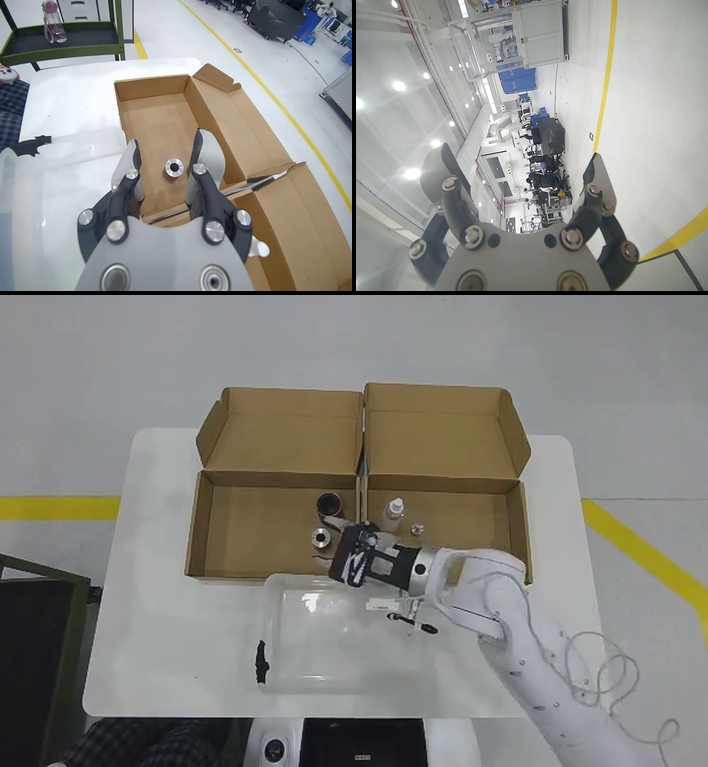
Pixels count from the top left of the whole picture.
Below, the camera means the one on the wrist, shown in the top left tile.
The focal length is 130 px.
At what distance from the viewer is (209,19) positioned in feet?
8.585

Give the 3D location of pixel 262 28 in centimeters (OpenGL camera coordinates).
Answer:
(209.6, 253.2, -272.4)

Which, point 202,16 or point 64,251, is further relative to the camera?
point 202,16

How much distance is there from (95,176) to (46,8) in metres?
1.003

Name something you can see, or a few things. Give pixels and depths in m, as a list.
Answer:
- upright steel bushing (173, 168): 0.280 m
- cardboard box (159, 115): 0.379 m

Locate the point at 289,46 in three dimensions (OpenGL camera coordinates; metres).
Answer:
(3.020, 2.366, -2.974)

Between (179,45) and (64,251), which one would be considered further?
(179,45)

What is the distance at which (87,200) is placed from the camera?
0.264m

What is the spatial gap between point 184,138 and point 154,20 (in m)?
2.701

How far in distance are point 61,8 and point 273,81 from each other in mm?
2757

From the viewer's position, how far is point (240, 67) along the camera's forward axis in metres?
1.828

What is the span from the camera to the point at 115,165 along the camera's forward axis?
30.3 centimetres

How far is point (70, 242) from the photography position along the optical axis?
0.750 ft

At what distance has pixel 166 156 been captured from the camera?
12.82 inches

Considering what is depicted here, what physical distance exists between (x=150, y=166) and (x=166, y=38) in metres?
2.201

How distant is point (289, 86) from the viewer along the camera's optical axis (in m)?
1.882

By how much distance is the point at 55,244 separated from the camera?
0.222 meters

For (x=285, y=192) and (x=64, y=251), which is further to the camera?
(x=285, y=192)
